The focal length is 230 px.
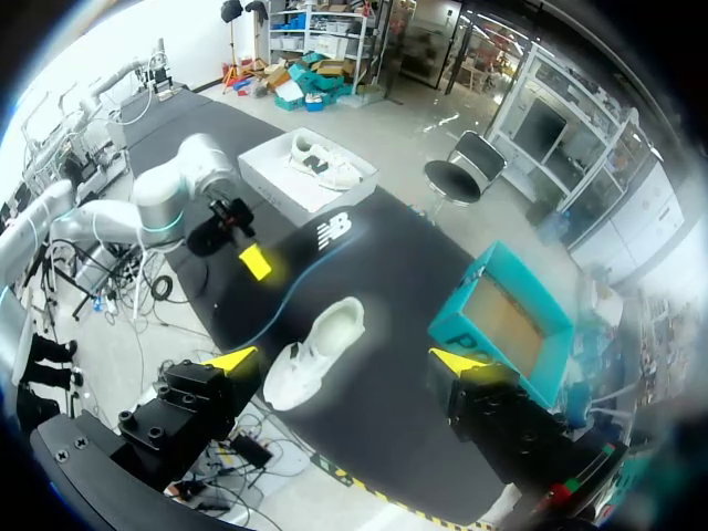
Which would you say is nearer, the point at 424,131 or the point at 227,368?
the point at 227,368

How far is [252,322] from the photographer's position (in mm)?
259

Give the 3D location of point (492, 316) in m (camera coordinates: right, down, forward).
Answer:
(0.434, 0.146, 0.586)

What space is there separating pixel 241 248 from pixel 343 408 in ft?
1.322

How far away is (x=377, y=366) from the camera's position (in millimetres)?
509

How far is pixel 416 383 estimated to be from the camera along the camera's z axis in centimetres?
49.6

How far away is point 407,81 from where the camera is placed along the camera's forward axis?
3737mm

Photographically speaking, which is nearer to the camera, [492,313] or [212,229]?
[212,229]

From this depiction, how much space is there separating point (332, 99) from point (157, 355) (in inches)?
137.59

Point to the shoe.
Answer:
[315, 349]

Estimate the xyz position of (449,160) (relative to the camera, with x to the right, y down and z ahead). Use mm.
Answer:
(668, -694, 1299)

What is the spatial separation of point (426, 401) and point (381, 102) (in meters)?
3.742

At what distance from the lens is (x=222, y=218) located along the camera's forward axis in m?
0.281

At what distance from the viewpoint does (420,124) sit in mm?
2665

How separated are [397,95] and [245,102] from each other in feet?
8.251

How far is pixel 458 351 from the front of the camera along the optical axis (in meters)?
0.497

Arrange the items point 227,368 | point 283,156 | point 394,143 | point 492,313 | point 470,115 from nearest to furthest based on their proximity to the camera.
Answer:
point 227,368 < point 492,313 < point 283,156 < point 394,143 < point 470,115

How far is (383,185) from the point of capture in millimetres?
1932
